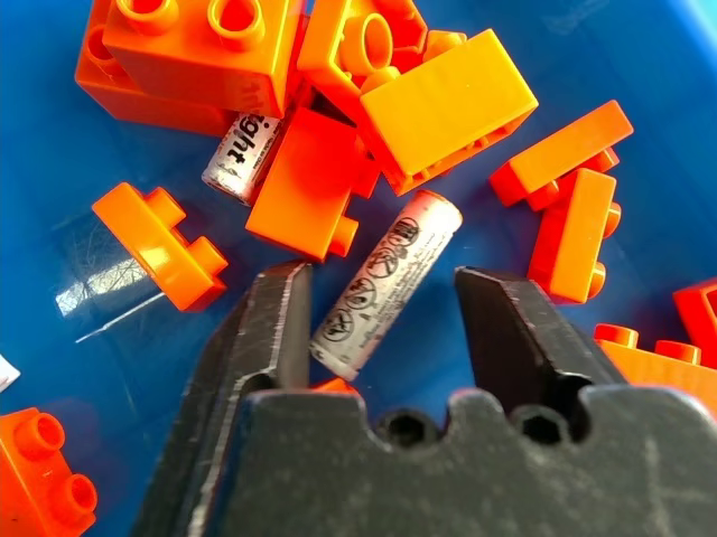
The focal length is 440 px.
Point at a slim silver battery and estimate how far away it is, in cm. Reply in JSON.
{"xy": [387, 283], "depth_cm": 10.2}
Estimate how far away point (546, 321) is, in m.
0.075
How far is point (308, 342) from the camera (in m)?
0.100
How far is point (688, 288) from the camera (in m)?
0.107
